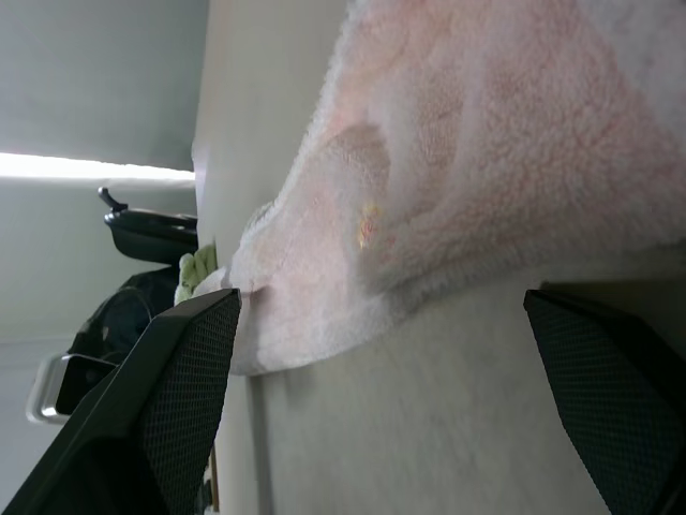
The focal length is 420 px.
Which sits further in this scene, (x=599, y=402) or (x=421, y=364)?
(x=421, y=364)

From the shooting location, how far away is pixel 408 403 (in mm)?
147

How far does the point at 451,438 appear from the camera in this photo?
5.06 inches

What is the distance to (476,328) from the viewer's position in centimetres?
11.6

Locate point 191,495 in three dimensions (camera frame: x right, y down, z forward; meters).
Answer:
(-0.024, 0.039, 0.069)

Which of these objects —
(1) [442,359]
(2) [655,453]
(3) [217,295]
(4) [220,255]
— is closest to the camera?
(2) [655,453]

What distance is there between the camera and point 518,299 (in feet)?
0.33

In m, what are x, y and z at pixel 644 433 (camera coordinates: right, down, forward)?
(0.047, 0.027, 0.064)

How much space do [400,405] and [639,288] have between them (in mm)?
92

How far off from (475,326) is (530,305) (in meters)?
0.03

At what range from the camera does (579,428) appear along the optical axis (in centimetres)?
7.9

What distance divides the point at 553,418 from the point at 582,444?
1.7cm

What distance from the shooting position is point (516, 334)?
4.06 inches

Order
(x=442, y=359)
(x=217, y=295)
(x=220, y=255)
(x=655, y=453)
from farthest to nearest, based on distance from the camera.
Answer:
1. (x=220, y=255)
2. (x=442, y=359)
3. (x=217, y=295)
4. (x=655, y=453)

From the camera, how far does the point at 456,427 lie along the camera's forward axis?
12.7 cm

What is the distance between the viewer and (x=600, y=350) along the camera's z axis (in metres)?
0.07

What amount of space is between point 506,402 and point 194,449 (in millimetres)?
78

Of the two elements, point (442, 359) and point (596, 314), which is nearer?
point (596, 314)

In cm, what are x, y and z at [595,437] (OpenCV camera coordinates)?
(4.6, 3.2, 7.5)

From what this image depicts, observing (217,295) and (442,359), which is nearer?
(217,295)

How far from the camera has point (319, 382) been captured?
0.21 m

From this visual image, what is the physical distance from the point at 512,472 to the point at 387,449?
6.3cm
